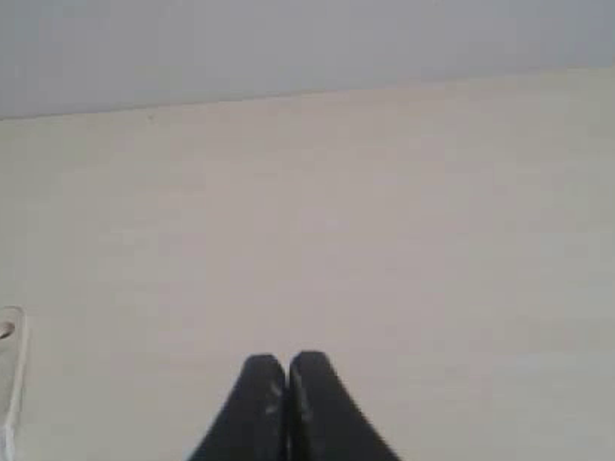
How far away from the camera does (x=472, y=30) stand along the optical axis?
0.637m

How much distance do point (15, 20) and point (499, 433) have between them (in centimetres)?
52.6

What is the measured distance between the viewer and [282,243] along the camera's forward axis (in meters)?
0.485

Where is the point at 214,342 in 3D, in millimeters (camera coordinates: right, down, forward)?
(-52, 63, 413)

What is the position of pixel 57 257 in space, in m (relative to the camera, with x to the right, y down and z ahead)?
(-0.169, 0.018, 0.491)

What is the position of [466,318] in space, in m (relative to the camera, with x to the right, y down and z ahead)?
(0.088, 0.049, 0.415)

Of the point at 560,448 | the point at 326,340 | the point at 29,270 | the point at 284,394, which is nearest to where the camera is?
the point at 284,394

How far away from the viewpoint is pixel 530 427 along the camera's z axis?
0.353 metres

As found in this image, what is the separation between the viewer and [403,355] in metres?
0.395

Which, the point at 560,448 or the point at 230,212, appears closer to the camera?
the point at 560,448

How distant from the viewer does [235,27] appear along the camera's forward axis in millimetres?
635

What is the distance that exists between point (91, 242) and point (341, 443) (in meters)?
0.442

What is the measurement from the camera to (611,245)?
1.510ft

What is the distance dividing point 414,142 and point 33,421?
351 millimetres

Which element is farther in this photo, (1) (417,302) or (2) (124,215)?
(2) (124,215)

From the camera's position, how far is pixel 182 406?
14.78 inches

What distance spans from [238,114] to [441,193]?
0.718 feet

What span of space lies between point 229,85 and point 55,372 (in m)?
0.346

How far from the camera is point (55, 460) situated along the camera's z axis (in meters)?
0.353

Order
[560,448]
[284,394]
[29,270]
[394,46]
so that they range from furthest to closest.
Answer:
1. [394,46]
2. [29,270]
3. [560,448]
4. [284,394]

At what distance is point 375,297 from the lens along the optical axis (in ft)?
1.425

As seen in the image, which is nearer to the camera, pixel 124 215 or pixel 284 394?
pixel 284 394

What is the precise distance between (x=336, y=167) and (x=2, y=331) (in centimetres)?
26.4
